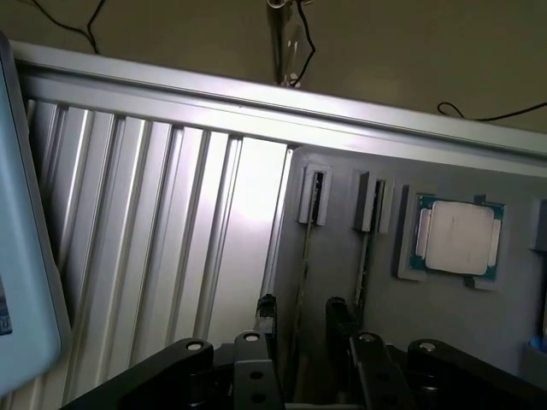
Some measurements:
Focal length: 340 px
- Please tell me whether the spot at pixel <509, 278> or the spot at pixel <373, 49> is farther from the camera.
- the spot at pixel <373, 49>
- Can you tell how far the spot at pixel <197, 24> is from the camera?
- ~1.095 m
- I need the actual distance from the spot at pixel <498, 183> to the spot at pixel <373, 49>, not the on-screen one.
- ~1.034 m
- Calculate the distance from the spot at pixel <509, 278> to the spot at pixel <197, 24>.
- ~1.166 m
- What's the range from the camera to the spot at pixel <488, 197>?
- ~0.211 m
- Tell me if the spot at pixel <498, 183> is nearer to the camera than 0.09 m. True or false?
- false
- Tell me the distance from the viewpoint to the spot at pixel <404, 91>.
- ~1.090 m
- Work out how far the spot at pixel <249, 257> is from the spot at pixel <404, 91>.
- ~1.061 m
